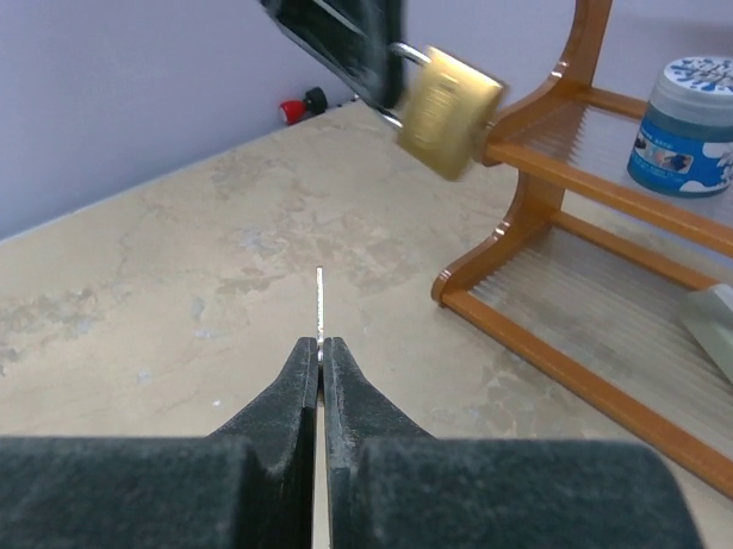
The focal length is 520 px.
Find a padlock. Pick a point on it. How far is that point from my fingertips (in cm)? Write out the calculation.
Where the fingertips would meet: pixel (321, 347), depth ≈ 15.0 cm
Padlock: pixel (455, 94), depth ≈ 23.9 cm
Forward = object depth - fingertip depth = 23.9 - 15.0 = 8.9 cm
Right of the fingertips ≈ 6.1 cm
Down from the fingertips ≈ -10.8 cm
Straight-line distance = sqrt(forward^2 + right^2 + down^2) = sqrt(8.9^2 + 6.1^2 + (-10.8)^2) = 15.3 cm
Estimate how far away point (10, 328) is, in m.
0.551
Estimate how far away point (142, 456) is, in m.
0.034
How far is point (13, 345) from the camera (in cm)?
53.0
